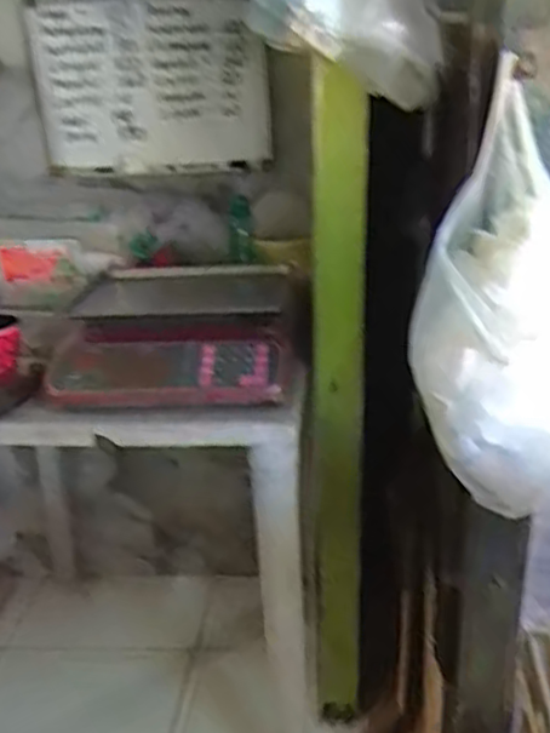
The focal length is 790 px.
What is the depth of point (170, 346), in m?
1.14
